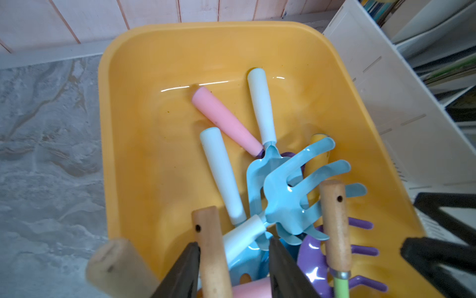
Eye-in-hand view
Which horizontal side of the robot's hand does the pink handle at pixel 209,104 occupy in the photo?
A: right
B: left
B: left
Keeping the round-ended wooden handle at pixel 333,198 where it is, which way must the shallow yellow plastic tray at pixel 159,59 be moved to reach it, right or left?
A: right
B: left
A: right
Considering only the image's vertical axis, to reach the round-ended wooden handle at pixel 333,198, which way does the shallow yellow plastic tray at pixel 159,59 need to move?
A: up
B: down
B: down
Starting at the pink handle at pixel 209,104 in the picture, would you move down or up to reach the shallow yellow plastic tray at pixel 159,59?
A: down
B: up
B: up
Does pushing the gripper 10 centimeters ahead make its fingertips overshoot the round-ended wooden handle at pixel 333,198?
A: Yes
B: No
A: Yes
